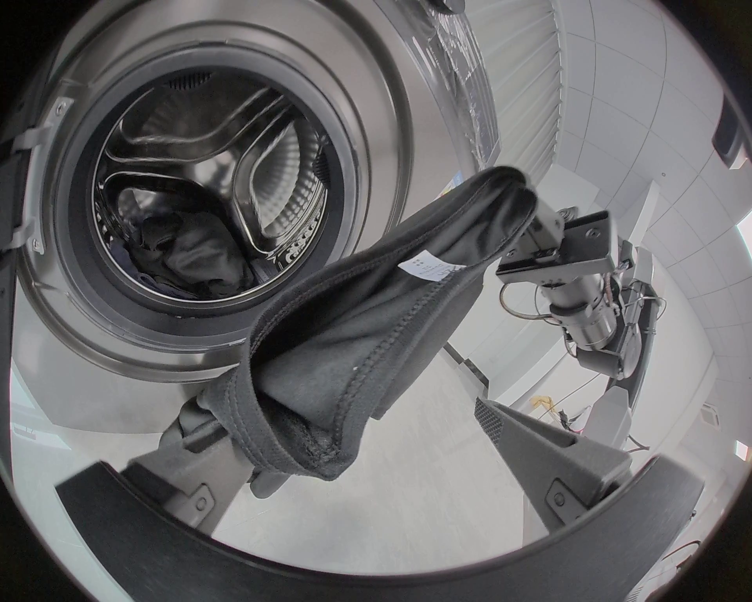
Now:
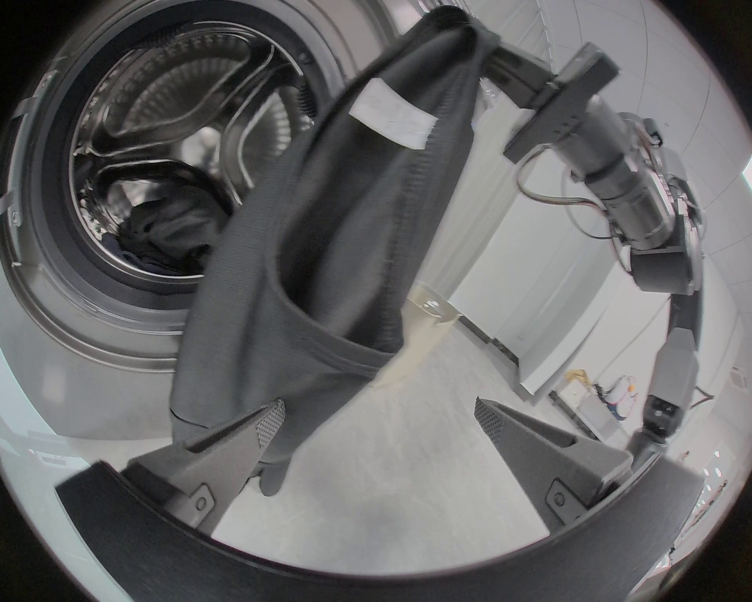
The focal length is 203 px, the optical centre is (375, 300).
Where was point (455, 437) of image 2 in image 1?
[418, 451]
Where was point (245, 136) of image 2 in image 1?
[258, 163]
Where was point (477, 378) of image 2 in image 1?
[445, 396]
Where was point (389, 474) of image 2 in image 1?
[354, 479]
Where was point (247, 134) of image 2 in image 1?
[260, 161]
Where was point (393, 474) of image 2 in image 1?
[357, 479]
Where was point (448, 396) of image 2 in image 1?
[415, 413]
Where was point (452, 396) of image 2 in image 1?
[419, 412]
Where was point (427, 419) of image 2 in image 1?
[393, 432]
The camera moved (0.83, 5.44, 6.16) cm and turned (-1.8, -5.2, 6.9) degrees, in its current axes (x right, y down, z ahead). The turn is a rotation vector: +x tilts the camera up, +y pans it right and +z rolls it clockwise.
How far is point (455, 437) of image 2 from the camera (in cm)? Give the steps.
In image 1: (418, 451)
Lens distortion: too large to triangulate
Estimated depth: about 66.9 cm
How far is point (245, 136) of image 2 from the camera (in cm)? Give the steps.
In image 1: (258, 163)
Lens distortion: too large to triangulate
Estimated depth: about 28.1 cm
